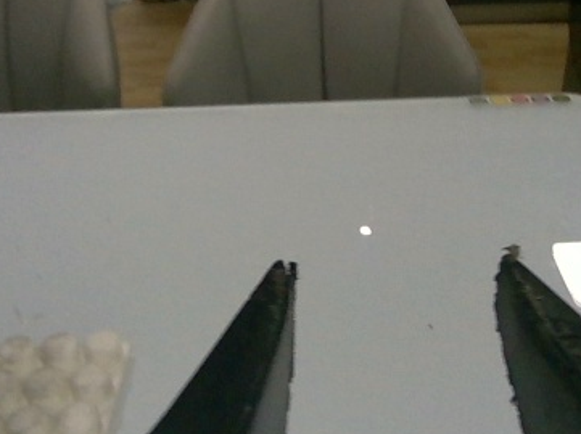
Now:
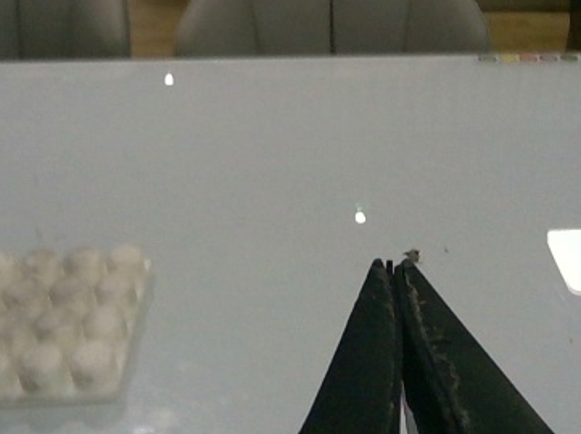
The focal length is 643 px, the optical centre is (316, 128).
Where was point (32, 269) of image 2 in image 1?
[7, 359]
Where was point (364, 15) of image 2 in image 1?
[354, 54]
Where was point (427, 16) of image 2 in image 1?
[417, 55]
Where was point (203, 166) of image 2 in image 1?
[187, 229]
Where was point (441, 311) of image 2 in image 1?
on the gripper
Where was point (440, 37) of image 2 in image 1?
[431, 76]
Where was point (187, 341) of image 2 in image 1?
out of view
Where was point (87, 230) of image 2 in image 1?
[68, 306]
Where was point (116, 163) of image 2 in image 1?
[100, 226]
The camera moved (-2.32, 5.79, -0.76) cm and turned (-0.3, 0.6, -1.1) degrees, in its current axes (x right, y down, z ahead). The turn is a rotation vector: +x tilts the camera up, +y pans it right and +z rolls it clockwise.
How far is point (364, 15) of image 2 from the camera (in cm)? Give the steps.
Match in image 1: (354, 54)
Lens distortion: small
With the camera's turn undone = (354, 54) rotated by (0.3, -0.6, 1.1) degrees = (349, 51)
Disparity in y = 51 − 15 = 36 px
Pixels from centre = 51 − 128 = -77 px
Depth = (focal length × move down − pixels from centre × move ahead) / disparity = (643 × 5.79 − (-77) × (-0.76)) / 36 = (3722.97 − 58.52) / 36 = 3664.45 / 36 = 101.8 cm
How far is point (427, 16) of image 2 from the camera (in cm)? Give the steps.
Match in image 1: (417, 55)
Lens distortion: small
With the camera's turn undone = (417, 55) rotated by (0.3, -0.6, 1.1) degrees = (412, 54)
Disparity in y = 54 − 16 = 38 px
Pixels from centre = 54 − 128 = -74 px
Depth = (focal length × move down − pixels from centre × move ahead) / disparity = (643 × 5.79 − (-74) × (-0.76)) / 38 = (3722.97 − 56.24) / 38 = 3666.73 / 38 = 96.5 cm
